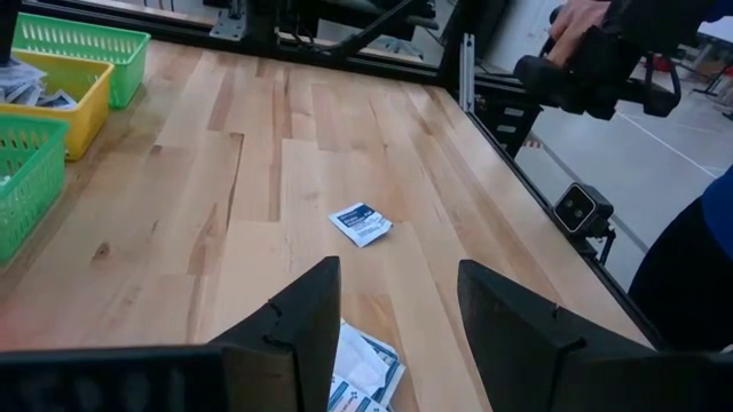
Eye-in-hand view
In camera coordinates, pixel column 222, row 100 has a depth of 17 inches.
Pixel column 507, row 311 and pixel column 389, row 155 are 15 inches apart.
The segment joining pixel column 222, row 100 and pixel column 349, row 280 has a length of 11 inches.
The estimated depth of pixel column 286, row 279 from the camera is 11 inches.
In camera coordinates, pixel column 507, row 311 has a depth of 3 inches.
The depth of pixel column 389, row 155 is 17 inches.
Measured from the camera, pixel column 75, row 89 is 16 inches away.
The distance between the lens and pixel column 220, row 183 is 13 inches.
